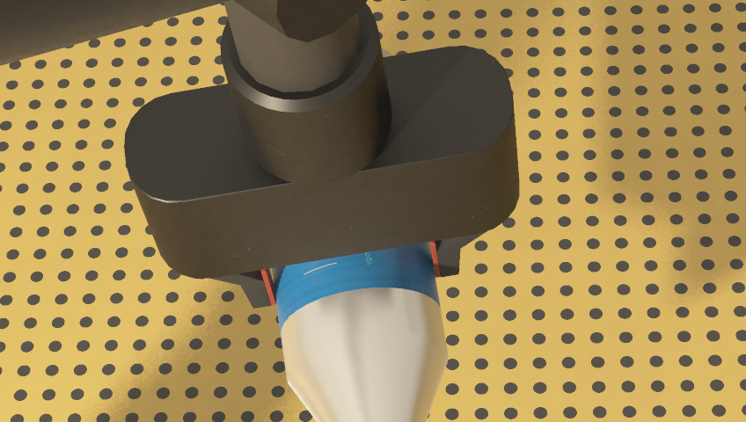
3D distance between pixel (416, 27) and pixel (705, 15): 15 centimeters
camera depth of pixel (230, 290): 107 centimeters
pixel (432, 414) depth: 103 centimeters
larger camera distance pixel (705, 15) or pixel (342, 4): pixel (705, 15)
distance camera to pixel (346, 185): 80 centimeters
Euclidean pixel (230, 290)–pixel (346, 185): 29 centimeters
